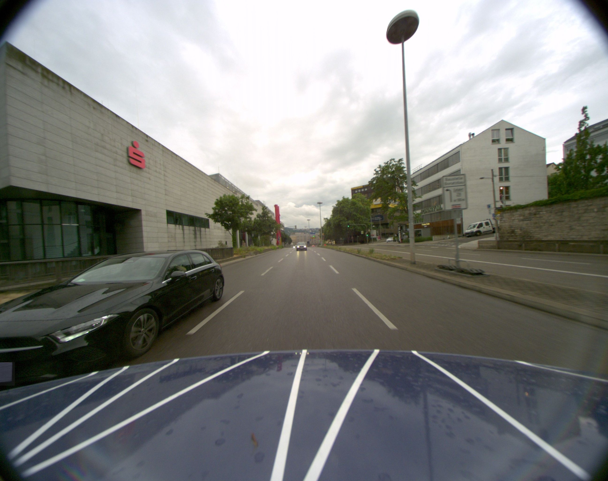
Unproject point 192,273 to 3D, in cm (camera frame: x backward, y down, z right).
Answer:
(-472, 69, -249)

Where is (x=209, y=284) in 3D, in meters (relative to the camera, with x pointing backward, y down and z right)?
(-5.17, 1.01, -2.32)

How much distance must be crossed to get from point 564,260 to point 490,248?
321 inches

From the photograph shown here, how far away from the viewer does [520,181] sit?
121ft

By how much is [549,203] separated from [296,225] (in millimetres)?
49804

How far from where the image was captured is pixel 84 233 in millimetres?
17696

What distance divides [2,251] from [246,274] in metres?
16.7

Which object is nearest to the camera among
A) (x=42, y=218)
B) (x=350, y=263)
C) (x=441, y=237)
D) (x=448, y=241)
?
(x=350, y=263)

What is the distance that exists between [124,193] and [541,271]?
26.4 m

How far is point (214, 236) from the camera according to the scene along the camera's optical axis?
3483 centimetres

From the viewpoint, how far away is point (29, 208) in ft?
46.2

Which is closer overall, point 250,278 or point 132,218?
point 250,278

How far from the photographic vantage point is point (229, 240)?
1620 inches

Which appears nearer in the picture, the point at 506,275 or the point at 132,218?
the point at 506,275

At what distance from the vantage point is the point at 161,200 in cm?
2232

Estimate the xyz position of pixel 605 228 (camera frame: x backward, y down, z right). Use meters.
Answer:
(-14.68, -1.01, 20.62)

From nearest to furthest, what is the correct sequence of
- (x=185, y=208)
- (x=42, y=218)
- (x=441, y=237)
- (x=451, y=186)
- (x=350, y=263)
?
(x=451, y=186) < (x=350, y=263) < (x=42, y=218) < (x=185, y=208) < (x=441, y=237)

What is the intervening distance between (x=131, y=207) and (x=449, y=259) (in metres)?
24.6

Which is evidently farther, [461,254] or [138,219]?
[138,219]

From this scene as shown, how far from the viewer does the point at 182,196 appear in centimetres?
2620

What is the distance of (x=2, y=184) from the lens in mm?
11166

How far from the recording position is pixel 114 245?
20.9 metres

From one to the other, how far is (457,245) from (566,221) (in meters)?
8.31
